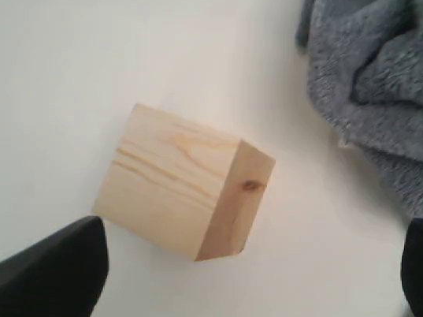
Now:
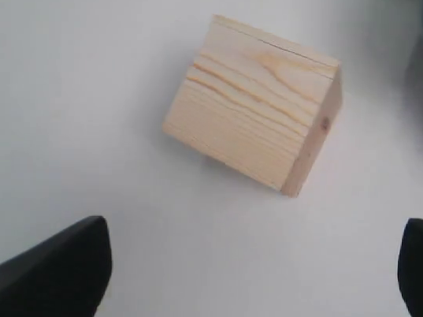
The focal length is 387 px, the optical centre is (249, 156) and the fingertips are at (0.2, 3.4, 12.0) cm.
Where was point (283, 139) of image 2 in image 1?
[196, 212]
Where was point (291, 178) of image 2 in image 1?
[209, 246]
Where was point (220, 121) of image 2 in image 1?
[141, 200]
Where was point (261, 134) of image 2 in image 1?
[176, 209]
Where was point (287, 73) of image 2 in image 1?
[197, 152]
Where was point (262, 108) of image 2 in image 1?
[177, 185]
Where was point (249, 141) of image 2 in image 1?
[167, 216]
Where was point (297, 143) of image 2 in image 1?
[207, 214]
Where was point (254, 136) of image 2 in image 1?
[171, 211]
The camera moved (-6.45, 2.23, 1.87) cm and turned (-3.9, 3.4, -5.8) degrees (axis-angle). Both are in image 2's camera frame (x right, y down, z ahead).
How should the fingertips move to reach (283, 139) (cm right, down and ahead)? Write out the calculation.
Same point in image 1: (196, 212)
Lens distortion: small
Corrected for the turn = (196, 212) rotated by (3.9, -3.4, 5.8) degrees = (169, 179)
Disparity in x = 169 − 283 = -114 px
Pixels from centre = 169 − 249 = -80 px
Depth = (focal length × move right − pixels from centre × move ahead) ÷ disparity = (387 × (-6.45) − (-80) × 1.87) ÷ (-114) = (-2496.15 − (-149.6)) ÷ (-114) = -2346.55 ÷ (-114) = 20.6 cm
Right of the camera = (x − centre x) × depth ÷ focal length = (283 − 249) × 20.6 ÷ 387 = 1.8 cm
Down from the camera = (y − centre y) × depth ÷ focal length = (139 − 156) × 20.6 ÷ 387 = -0.9 cm
From the fingertips = (right, down, depth) − fingertips = (1.8, -0.9, 20.6) − (0.2, 3.4, 12.0) = (1.6, -4.3, 8.6) cm
Between the fingers? no
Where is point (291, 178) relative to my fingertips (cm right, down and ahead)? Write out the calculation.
Same point in image 1: (209, 246)
Lens distortion: small
Corrected for the turn = (209, 246) rotated by (3.9, -3.4, 5.8) degrees = (179, 214)
Disparity in x = 179 − 291 = -112 px
Pixels from centre = 179 − 249 = -70 px
Depth = (focal length × move right − pixels from centre × move ahead) ÷ disparity = (387 × (-6.45) − (-70) × 1.87) ÷ (-112) = (-2496.15 − (-130.9)) ÷ (-112) = -2365.25 ÷ (-112) = 21.1 cm
Right of the camera = (x − centre x) × depth ÷ focal length = (291 − 249) × 21.1 ÷ 387 = 2.3 cm
Down from the camera = (y − centre y) × depth ÷ focal length = (178 − 156) × 21.1 ÷ 387 = 1.2 cm
From the fingertips = (right, down, depth) − fingertips = (2.3, 1.2, 21.1) − (0.2, 3.4, 12.0) = (2.1, -2.2, 9.1) cm
Between the fingers? no
